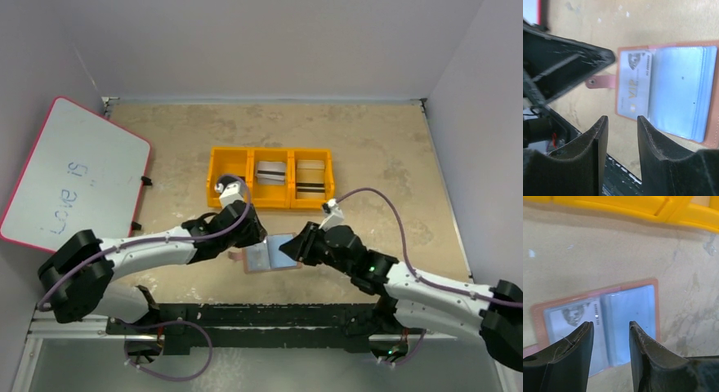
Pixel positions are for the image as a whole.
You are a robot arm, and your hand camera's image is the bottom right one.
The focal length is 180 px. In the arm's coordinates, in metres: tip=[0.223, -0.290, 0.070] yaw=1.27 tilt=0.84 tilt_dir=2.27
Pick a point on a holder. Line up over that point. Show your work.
Holder: at (630, 304)
Going straight down, the gripper lands at: (586, 311)
Offset right in the image ≈ 0.057 m
Offset up in the image ≈ 0.003 m
Image right, in the arm's axes = (cos(yaw), sin(yaw)) = (cos(1.27), sin(1.27)) = (0.296, 0.955)
Image up, in the arm's axes = (-sin(yaw), cos(yaw)) = (-0.955, 0.296)
Move = offset right · image right + offset up · image up = 0.057 · (0.296, 0.955) + 0.003 · (-0.955, 0.296) = (0.014, 0.055) m
New position = tip + move = (0.223, -0.290) + (0.014, 0.055) = (0.237, -0.235) m
Length of the move = √(0.014² + 0.055²) = 0.057 m
Lined up already (within 0.02 m)? 0.057 ≥ 0.02, so no
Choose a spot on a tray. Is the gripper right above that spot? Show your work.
Tray: at (673, 208)
Going straight down, the gripper lands at: (586, 311)
Offset right in the image ≈ 0.079 m
Offset up in the image ≈ 0.109 m
Image right, in the arm's axes = (cos(yaw), sin(yaw)) = (cos(1.27), sin(1.27)) = (0.296, 0.955)
Image up, in the arm's axes = (-sin(yaw), cos(yaw)) = (-0.955, 0.296)
Move = offset right · image right + offset up · image up = 0.079 · (0.296, 0.955) + 0.109 · (-0.955, 0.296) = (-0.081, 0.108) m
New position = tip + move = (0.223, -0.290) + (-0.081, 0.108) = (0.142, -0.182) m
Length of the move = √((-0.081)² + 0.108²) = 0.135 m
Lined up (within 0.02 m)? 0.135 ≥ 0.02, so no
